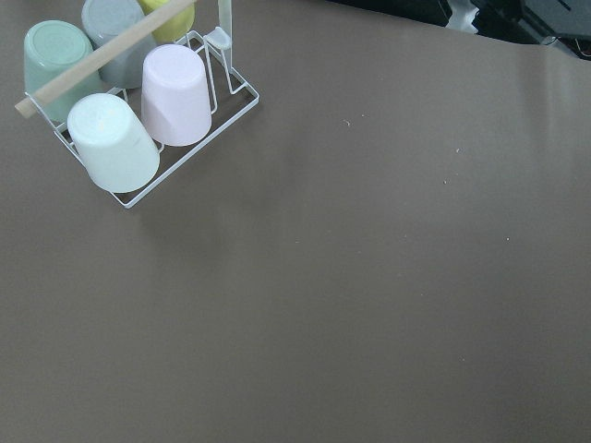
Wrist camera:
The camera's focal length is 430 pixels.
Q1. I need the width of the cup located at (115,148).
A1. 6.5 centimeters

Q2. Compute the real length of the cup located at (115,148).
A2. 10.2 centimeters

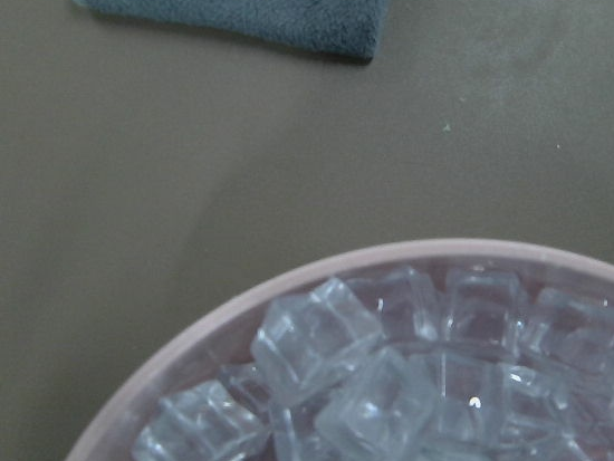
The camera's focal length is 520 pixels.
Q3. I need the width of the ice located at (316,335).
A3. 3.5 centimeters

